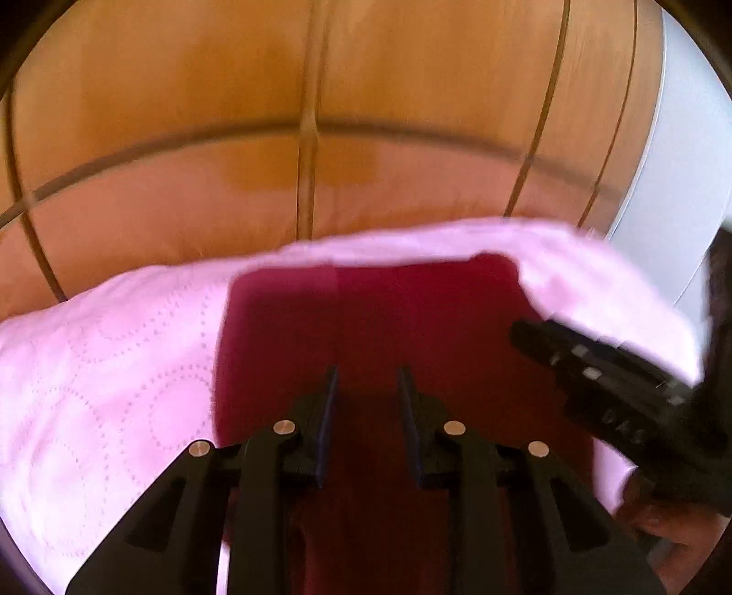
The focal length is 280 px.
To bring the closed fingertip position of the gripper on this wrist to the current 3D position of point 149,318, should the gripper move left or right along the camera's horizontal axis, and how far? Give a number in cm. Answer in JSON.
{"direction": "left", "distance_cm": 20.9}

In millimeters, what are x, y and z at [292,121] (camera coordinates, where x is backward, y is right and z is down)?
(-239, -73, -187)

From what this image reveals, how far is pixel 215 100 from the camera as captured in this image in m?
0.188

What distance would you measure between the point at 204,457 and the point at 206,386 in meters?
0.136

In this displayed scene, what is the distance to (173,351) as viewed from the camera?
7.79 inches

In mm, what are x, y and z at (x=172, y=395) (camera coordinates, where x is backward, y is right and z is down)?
(-170, -145, 70)

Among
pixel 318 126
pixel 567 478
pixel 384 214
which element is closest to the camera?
pixel 567 478

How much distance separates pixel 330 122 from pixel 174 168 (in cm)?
17.5

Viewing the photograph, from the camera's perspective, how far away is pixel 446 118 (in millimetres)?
290

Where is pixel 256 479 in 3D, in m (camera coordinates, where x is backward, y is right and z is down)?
(-0.057, -0.027, 0.044)

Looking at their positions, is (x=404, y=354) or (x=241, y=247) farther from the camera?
(x=241, y=247)

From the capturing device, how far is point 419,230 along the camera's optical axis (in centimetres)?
39.2

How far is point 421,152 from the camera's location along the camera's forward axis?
318 mm

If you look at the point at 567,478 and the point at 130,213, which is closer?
the point at 567,478

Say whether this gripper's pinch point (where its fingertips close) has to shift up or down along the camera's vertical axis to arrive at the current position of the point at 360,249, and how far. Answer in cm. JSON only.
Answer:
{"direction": "up", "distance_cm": 10.0}

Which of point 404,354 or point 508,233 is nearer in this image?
point 404,354

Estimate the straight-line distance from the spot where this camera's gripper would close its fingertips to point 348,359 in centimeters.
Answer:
4.9

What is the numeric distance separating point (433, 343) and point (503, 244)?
0.293 metres

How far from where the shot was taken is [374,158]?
305 mm

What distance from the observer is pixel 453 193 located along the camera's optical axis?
387mm

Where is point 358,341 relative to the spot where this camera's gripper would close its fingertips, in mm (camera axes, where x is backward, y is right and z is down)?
(-58, -3, -9)

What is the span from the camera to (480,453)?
0.065 m

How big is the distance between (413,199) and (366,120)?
13.8 cm

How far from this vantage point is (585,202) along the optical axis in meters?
0.528

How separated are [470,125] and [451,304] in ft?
0.882

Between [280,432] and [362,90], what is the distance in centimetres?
31.3

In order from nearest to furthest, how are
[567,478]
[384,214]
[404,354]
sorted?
[567,478] < [404,354] < [384,214]
